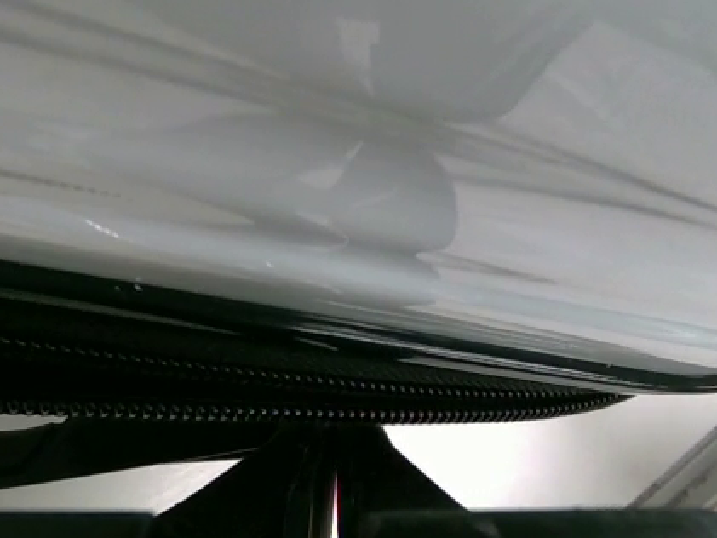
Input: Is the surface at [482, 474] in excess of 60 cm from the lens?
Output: Nope
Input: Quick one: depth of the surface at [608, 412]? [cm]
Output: 29.3 cm
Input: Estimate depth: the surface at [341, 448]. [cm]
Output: 10.9 cm
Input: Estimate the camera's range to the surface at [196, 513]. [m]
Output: 0.078 m
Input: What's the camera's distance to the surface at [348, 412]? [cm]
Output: 11.2 cm
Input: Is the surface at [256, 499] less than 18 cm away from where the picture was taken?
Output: Yep
